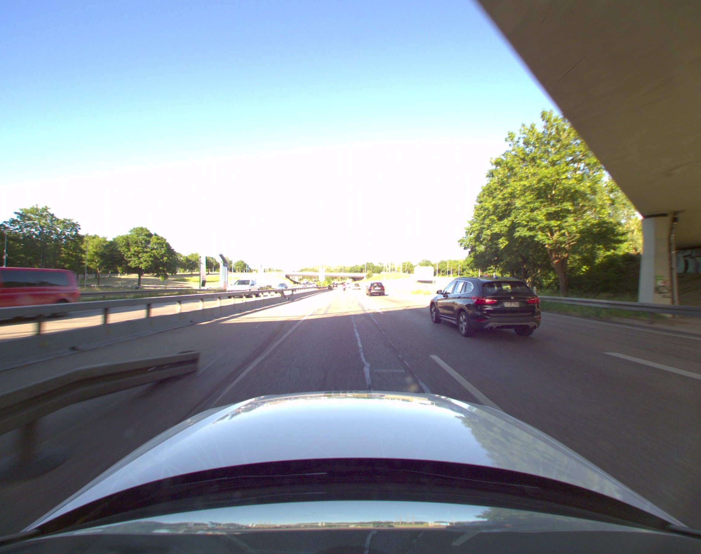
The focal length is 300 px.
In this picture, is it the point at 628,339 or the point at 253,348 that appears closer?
the point at 253,348

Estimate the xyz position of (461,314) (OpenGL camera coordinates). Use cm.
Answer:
(304, -102, -818)

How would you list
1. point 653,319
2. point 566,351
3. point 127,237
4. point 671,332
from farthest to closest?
point 127,237 > point 653,319 > point 671,332 > point 566,351

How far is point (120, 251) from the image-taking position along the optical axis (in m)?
60.5

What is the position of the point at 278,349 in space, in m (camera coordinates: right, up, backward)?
(-1.68, -1.65, -6.80)

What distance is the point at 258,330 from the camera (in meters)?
8.99

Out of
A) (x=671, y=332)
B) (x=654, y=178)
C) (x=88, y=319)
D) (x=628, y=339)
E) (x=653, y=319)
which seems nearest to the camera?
(x=628, y=339)

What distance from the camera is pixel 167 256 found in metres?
67.8

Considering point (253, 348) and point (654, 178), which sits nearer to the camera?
point (253, 348)

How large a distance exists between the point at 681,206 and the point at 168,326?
68.4 feet

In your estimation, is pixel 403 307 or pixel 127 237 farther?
pixel 127 237

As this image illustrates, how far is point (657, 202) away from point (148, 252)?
7631cm

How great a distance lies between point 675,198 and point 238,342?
55.7ft

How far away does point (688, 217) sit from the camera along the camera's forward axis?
1522 cm

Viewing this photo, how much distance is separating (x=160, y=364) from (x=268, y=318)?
7929mm

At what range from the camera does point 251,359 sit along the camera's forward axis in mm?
5871

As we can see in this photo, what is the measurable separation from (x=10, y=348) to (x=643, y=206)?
818 inches

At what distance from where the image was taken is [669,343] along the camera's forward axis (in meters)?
7.26

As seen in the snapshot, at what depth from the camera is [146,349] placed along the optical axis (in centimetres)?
601

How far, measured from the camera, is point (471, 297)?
24.9 ft

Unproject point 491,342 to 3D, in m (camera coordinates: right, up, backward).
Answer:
(3.43, -1.57, -7.25)

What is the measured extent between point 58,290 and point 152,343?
841cm

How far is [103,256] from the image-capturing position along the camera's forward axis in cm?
6126
